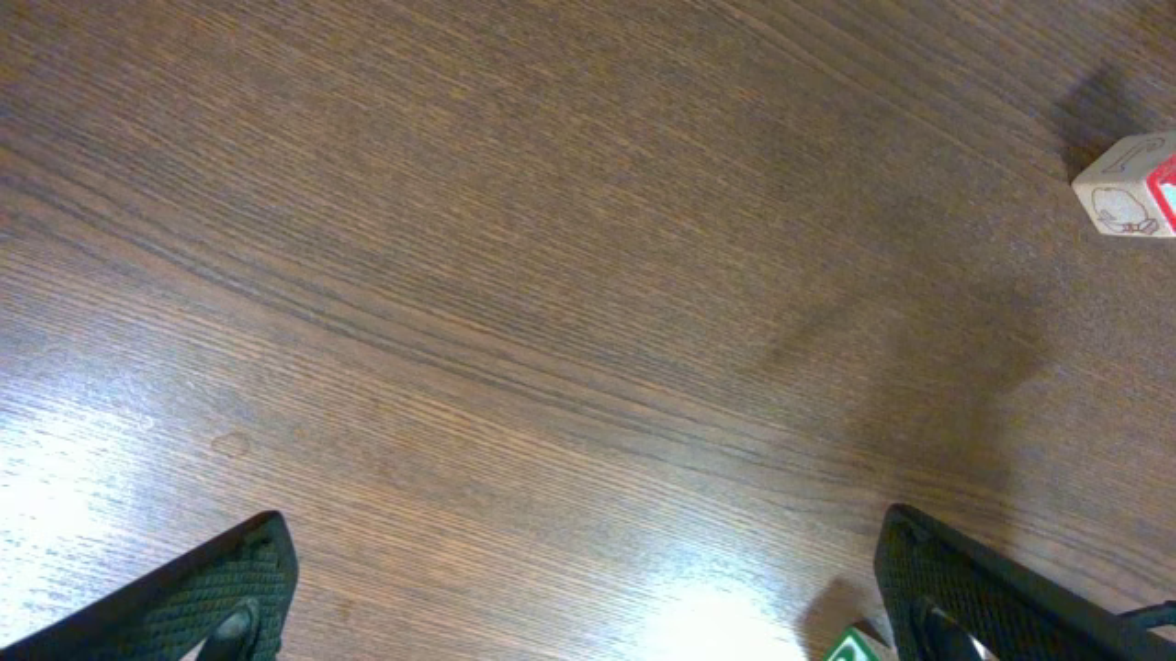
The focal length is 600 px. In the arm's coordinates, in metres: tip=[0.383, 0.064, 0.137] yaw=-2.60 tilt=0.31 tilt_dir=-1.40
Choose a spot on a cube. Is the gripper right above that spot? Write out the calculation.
Cube: at (1125, 186)
Going straight down, the gripper lands at: (544, 352)
Error right in the image ~ 0.225 m
Error up in the image ~ 0.068 m
Image right, in the arm's axes = (cos(yaw), sin(yaw)) = (cos(-2.60), sin(-2.60)) = (-0.857, -0.516)
Image up, in the arm's axes = (-sin(yaw), cos(yaw)) = (0.516, -0.857)
Move = error right * image right + error up * image up = 0.225 * (-0.857, -0.516) + 0.068 * (0.516, -0.857) = (-0.158, -0.174) m
Target = tip + move = (0.383, 0.064) + (-0.158, -0.174) = (0.225, -0.110) m
Distance to move = sqrt((-0.158)**2 + (-0.174)**2) = 0.235 m
Lined up (within 0.02 m)? 0.235 >= 0.02, so no
